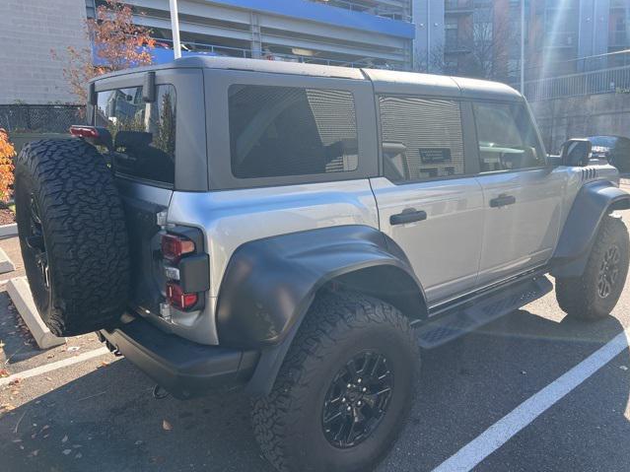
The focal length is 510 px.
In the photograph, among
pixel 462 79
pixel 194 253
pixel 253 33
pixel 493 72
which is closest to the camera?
pixel 194 253

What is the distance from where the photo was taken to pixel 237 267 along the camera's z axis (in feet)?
7.17

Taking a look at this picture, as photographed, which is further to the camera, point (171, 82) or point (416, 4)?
point (416, 4)

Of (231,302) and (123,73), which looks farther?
(123,73)

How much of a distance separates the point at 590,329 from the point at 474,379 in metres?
1.51

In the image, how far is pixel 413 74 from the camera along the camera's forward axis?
319cm

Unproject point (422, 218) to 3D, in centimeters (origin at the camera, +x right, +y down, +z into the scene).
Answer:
(63, -10, 296)

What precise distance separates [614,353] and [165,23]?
87.2ft

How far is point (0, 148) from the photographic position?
28.8 feet

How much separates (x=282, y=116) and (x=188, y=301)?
0.98 m

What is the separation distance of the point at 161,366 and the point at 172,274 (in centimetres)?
41

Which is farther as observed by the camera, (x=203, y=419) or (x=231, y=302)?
(x=203, y=419)

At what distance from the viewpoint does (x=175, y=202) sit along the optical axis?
2.23 m

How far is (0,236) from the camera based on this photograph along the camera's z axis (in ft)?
26.8

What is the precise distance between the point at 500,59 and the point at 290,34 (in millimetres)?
16659

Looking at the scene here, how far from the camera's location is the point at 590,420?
2990mm

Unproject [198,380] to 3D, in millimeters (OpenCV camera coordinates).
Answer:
(-491, 611, 2140)

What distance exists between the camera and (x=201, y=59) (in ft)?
7.39

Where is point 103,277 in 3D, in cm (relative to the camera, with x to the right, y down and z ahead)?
(-97, 19, 231)

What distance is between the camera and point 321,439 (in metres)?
2.35

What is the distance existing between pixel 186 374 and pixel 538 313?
12.1 feet

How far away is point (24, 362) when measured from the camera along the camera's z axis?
3886 millimetres

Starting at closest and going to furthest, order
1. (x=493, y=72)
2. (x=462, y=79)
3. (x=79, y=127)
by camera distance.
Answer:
(x=79, y=127) < (x=462, y=79) < (x=493, y=72)
